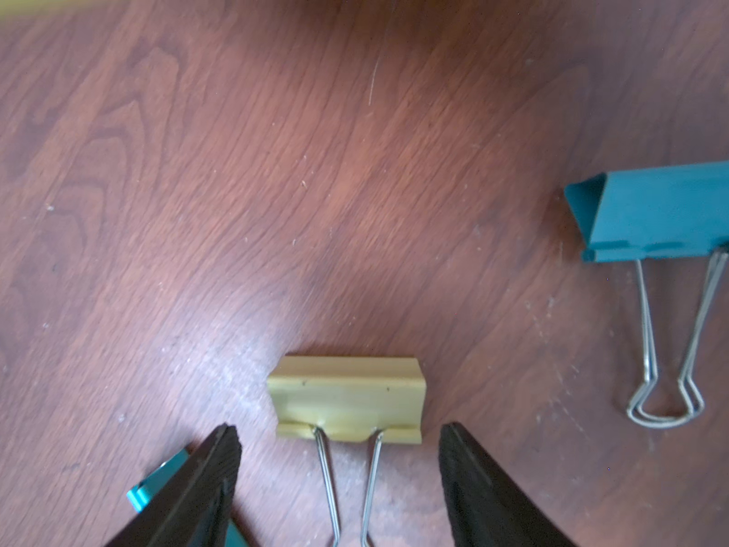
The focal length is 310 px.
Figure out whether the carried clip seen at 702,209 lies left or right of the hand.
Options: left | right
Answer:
right
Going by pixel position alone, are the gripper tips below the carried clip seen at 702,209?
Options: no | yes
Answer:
yes
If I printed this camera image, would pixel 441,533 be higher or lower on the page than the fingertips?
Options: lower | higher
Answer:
lower
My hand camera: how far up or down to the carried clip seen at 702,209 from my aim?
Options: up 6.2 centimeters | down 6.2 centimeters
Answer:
up 6.2 centimeters
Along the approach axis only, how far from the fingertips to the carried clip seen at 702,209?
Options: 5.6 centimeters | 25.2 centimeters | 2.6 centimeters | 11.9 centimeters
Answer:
2.6 centimeters
